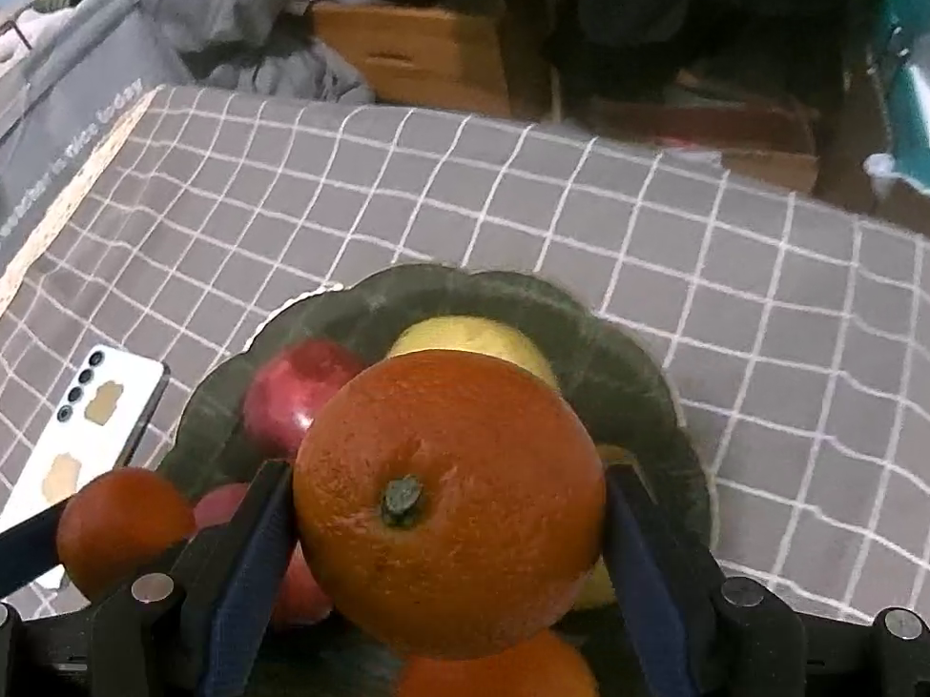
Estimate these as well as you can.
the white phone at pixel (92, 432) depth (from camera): 31.3 cm
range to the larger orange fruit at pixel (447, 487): 9.4 cm
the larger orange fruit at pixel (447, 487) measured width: 5.6 cm
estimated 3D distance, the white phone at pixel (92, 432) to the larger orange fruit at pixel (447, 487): 31.2 cm
